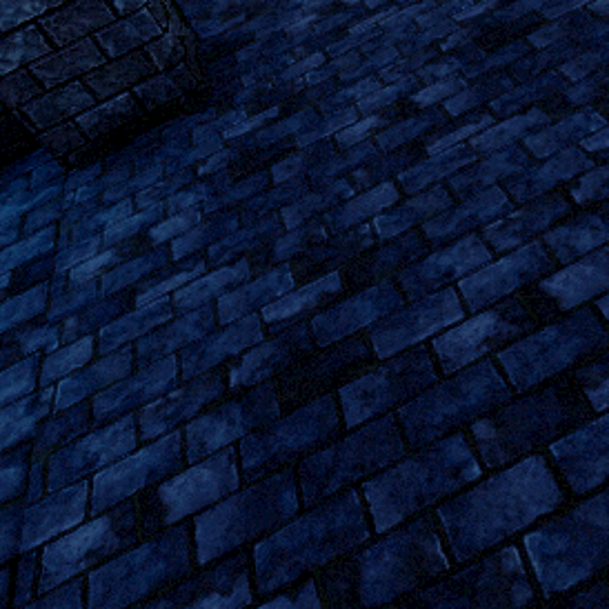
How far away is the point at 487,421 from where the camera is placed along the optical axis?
2266mm

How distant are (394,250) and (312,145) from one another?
3.31ft

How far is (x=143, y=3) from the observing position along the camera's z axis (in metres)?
4.00

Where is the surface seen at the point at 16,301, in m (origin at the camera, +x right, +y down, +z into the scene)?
(-1.41, -0.06, 3.94)

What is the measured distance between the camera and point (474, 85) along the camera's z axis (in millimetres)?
3360

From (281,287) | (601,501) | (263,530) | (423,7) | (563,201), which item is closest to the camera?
(601,501)

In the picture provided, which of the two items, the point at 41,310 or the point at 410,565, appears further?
the point at 41,310

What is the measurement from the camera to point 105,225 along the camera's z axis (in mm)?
4025

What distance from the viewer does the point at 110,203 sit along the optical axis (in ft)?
13.6

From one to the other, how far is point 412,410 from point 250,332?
850 mm

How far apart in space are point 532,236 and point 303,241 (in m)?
1.05

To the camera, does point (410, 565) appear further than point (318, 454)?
No

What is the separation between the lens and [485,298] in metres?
2.55

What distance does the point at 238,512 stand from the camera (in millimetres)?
2517

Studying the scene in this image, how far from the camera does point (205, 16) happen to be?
540 centimetres

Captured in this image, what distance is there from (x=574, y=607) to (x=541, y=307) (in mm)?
931

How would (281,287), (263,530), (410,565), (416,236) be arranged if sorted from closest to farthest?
(410,565), (263,530), (416,236), (281,287)

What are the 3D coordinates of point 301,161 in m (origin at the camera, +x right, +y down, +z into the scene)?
(-0.01, -0.74, 3.61)

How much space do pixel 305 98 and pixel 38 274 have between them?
169 centimetres

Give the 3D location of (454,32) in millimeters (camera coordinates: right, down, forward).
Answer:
(843, -1537, 3748)

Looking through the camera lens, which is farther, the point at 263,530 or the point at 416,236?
the point at 416,236

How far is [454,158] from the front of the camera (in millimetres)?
3089

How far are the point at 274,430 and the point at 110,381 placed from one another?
2.94 feet
